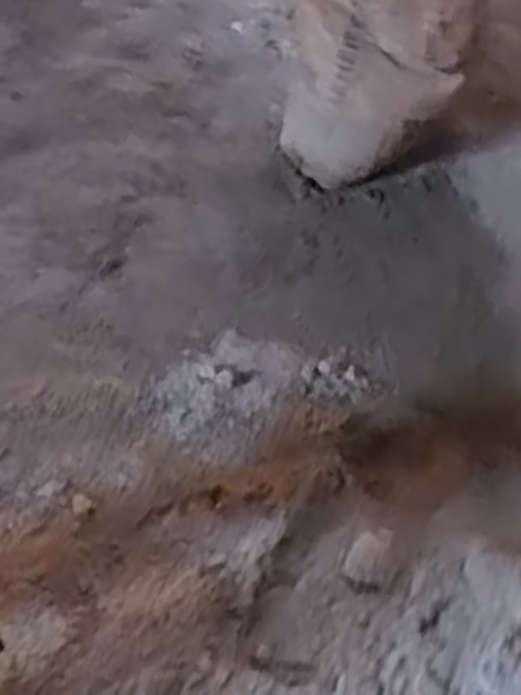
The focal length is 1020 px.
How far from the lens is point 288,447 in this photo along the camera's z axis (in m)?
1.286

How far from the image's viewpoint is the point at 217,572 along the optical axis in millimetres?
1060

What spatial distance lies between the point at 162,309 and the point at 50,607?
0.480 meters

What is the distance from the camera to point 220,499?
1.192 meters

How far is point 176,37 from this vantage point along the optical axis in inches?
71.06

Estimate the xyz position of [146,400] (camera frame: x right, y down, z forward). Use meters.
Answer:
(-0.146, 0.066, 1.321)

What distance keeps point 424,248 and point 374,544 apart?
23.55 inches

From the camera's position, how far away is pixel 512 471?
1.250m

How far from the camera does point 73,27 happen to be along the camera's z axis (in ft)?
5.826

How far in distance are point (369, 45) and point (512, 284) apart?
0.416 m

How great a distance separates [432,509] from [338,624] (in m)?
0.284

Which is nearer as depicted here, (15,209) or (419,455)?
(419,455)

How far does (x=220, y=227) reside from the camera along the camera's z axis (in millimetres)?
1520

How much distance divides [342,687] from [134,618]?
226mm

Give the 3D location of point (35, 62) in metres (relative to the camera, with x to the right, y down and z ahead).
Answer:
(-0.378, -0.478, 1.686)

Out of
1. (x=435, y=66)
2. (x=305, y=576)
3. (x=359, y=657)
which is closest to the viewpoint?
(x=359, y=657)

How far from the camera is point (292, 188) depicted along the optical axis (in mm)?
1581

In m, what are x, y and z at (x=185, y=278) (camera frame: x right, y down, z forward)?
(-0.106, -0.098, 1.451)

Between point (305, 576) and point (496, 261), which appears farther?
point (496, 261)

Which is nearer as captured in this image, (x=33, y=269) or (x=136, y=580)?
(x=136, y=580)

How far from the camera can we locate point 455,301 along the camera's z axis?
1.493 meters

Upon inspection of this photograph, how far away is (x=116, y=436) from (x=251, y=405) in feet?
0.579

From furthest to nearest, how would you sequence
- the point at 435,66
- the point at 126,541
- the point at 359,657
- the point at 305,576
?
the point at 435,66 > the point at 126,541 > the point at 305,576 > the point at 359,657
